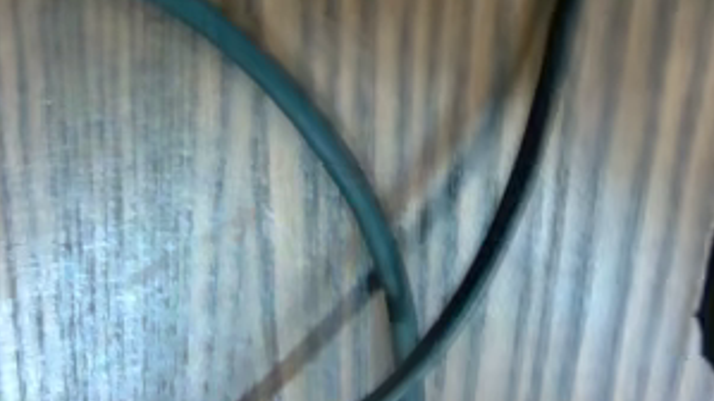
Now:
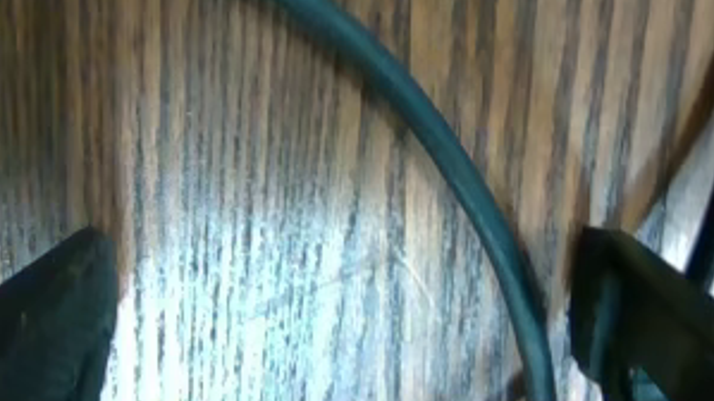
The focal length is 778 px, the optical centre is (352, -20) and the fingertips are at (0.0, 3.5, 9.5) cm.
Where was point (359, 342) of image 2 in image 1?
[234, 295]
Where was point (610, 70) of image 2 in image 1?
[445, 29]
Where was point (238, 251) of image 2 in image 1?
[110, 227]
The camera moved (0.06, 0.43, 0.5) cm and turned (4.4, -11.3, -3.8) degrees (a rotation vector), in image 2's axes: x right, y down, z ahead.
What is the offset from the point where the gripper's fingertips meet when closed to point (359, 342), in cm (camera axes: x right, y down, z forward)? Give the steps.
Same point in image 1: (234, 295)
Lens distortion: small, but the point shifts too little to triangulate reliably
Depth by eye ≈ 10.1 cm
Right of the camera = (x - centre x) · depth / focal length = (359 - 352) · 10.1 / 778 = 0.1 cm
Down from the camera = (y - centre y) · depth / focal length = (342 - (-20)) · 10.1 / 778 = 4.7 cm
Offset = (right, down, depth) - fingertips = (0.1, 4.7, 10.1) - (0.0, 3.5, 9.5) = (0.1, 1.2, 0.6) cm
If I closed now, would that point be between the fingertips? maybe
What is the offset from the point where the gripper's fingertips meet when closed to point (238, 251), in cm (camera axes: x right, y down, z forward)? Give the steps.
Same point in image 1: (110, 227)
Lens distortion: small
Corrected for the turn = (110, 227) rotated by (-4.4, 11.3, 3.8) degrees = (249, 271)
Disparity in y = 271 - 251 = 20 px
Pixels from centre = 271 - (-20) = 291 px
Depth = (focal length · move down - pixels from centre · move ahead) / disparity = (778 · 0.43 - 291 · 0.5) / 20 = (334.54 - 145.5) / 20 = 189.04 / 20 = 9.5 cm
Right of the camera = (x - centre x) · depth / focal length = (238 - 352) · 9.5 / 778 = -1.4 cm
Down from the camera = (y - centre y) · depth / focal length = (251 - (-20)) · 9.5 / 778 = 3.3 cm
Offset = (right, down, depth) - fingertips = (-1.4, 3.3, 9.5) - (0.0, 3.5, 9.5) = (-1.4, -0.2, 0.0) cm
If I closed now, would that point be between the fingertips? yes
